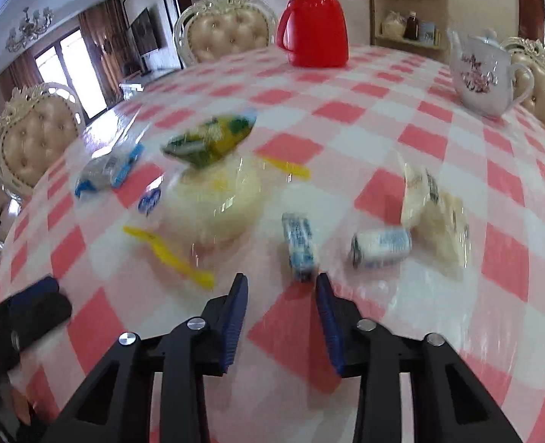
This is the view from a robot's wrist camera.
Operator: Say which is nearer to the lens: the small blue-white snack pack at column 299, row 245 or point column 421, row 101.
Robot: Should be the small blue-white snack pack at column 299, row 245.
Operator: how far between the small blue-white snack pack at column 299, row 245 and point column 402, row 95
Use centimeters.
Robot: They're about 33 cm apart.
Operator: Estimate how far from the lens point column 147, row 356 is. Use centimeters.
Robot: Depth: 6 cm.
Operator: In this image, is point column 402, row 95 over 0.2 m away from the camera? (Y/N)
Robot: Y
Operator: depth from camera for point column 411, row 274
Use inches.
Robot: It's roughly 5 in from the lens.
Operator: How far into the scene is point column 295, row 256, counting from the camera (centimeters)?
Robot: Maybe 12 cm.
